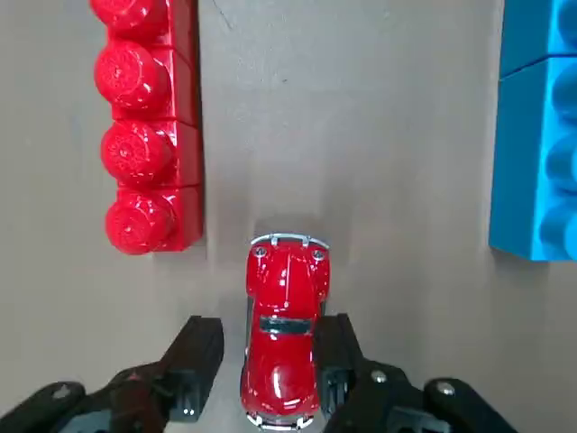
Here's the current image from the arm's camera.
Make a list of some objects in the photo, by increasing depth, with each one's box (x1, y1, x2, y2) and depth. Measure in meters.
red toy block: [95, 40, 198, 126]; 0.140 m
red toy block: [101, 120, 203, 189]; 0.145 m
red toy block: [105, 187, 203, 255]; 0.148 m
red toy block: [90, 0, 198, 68]; 0.155 m
blue toy block: [500, 0, 577, 78]; 0.164 m
blue toy block: [490, 58, 577, 261]; 0.165 m
red toy car: [241, 234, 330, 430]; 0.174 m

